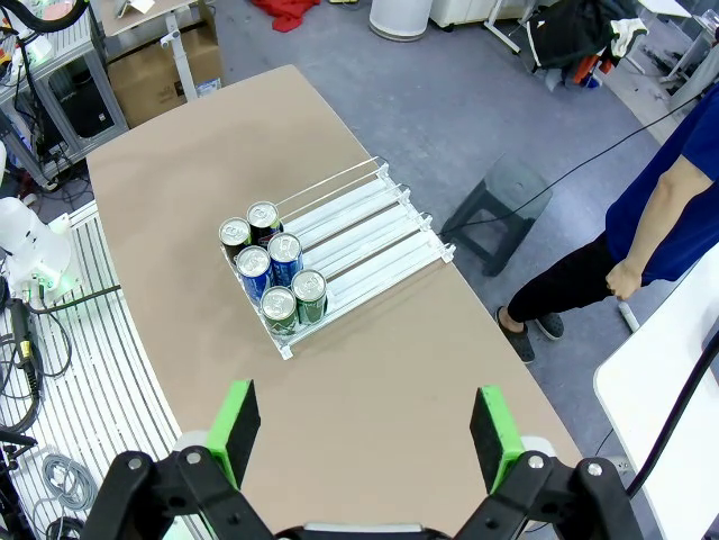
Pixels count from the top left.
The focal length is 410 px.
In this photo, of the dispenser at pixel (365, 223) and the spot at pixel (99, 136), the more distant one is the spot at pixel (99, 136).
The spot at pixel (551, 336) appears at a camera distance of 6 ft.
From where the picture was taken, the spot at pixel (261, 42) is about 7 ft away.
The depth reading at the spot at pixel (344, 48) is 7 ft.
